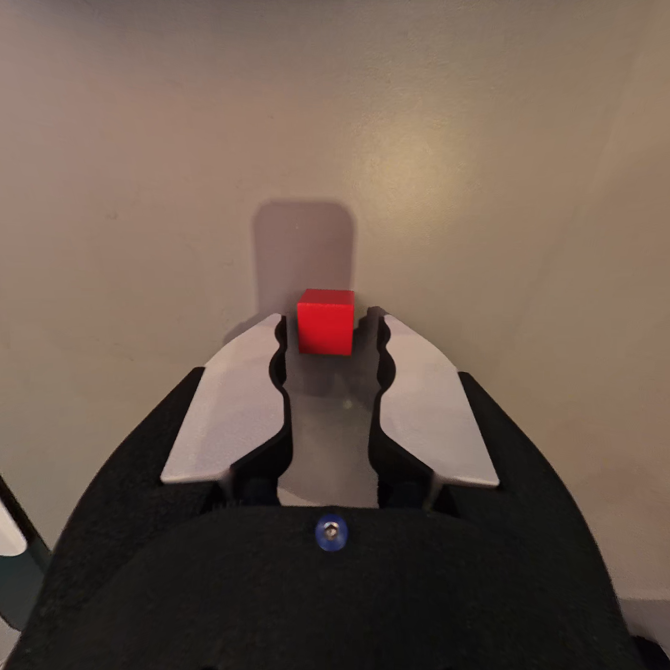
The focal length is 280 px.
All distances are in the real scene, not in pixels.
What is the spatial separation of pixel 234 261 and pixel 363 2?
0.112 m

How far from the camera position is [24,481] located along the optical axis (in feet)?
0.731

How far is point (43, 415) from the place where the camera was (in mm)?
193

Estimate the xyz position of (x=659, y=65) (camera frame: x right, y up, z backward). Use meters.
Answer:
(0.120, 0.100, -0.104)

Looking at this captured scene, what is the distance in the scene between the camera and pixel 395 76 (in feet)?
0.363

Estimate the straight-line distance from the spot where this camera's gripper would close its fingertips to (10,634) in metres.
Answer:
0.570

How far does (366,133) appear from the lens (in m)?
0.118

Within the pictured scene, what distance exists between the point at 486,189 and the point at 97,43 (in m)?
0.170

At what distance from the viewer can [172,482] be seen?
0.198ft

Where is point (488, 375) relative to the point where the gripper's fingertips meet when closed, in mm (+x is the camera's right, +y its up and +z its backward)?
(88, -31, -15)

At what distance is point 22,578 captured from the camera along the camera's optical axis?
0.284m

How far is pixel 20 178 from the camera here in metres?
0.134

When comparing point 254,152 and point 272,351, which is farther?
point 254,152

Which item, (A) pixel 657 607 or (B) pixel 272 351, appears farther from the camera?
(A) pixel 657 607

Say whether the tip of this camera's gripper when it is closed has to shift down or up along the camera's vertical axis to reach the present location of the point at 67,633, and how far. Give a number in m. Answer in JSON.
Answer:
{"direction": "down", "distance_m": 0.051}

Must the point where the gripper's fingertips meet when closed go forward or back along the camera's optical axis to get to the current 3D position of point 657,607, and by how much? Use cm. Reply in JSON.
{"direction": "forward", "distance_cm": 8.8}

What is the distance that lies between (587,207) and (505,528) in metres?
0.141

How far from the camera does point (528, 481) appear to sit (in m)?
0.062

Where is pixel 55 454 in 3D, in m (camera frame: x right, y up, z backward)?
(-0.207, -0.088, -0.208)

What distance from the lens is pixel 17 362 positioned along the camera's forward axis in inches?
6.98

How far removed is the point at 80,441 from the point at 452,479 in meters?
0.255

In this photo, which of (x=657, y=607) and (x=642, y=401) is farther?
(x=657, y=607)

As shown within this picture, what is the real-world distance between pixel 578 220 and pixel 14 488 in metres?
0.420

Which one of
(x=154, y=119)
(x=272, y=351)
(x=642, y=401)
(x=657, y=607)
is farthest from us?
(x=657, y=607)

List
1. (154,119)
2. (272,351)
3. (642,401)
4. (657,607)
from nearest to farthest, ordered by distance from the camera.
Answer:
(272,351)
(154,119)
(642,401)
(657,607)

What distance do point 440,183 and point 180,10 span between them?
12.0 cm

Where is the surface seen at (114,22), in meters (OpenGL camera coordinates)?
(-0.085, 0.121, -0.109)
